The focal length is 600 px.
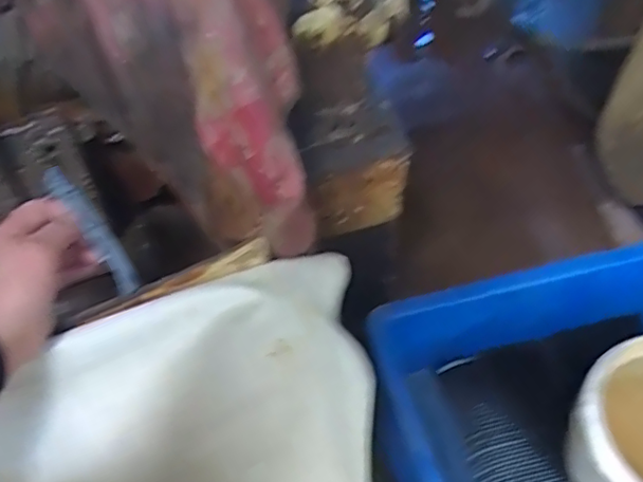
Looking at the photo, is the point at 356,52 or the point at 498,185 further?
the point at 498,185

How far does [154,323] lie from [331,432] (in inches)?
6.48

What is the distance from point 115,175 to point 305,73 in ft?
0.87

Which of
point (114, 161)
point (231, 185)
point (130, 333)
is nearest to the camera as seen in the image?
point (130, 333)

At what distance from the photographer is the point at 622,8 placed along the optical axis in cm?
202.8

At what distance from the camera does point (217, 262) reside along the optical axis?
50.1 centimetres

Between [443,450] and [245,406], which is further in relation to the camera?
[443,450]

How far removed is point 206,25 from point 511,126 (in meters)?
1.89

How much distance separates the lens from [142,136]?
628 millimetres

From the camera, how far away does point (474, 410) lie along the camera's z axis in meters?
0.66

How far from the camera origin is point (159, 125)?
2.041 feet

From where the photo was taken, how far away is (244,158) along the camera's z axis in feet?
1.88

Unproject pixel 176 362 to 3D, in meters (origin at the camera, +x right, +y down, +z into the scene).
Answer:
(-0.116, 0.097, 0.482)

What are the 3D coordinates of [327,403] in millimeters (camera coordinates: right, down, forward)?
(4, 123, 458)

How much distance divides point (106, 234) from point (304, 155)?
1.142 feet

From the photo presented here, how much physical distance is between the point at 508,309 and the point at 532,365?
97 millimetres

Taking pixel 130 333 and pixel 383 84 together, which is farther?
pixel 383 84

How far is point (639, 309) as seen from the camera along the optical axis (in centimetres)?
66.3

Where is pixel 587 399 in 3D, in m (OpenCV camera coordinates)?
(0.229, 0.136, 0.520)

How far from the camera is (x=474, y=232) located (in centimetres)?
238.4

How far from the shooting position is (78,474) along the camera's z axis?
47.4 centimetres

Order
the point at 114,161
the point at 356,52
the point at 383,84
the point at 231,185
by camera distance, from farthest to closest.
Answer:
1. the point at 383,84
2. the point at 356,52
3. the point at 114,161
4. the point at 231,185

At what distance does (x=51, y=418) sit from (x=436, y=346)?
374 mm
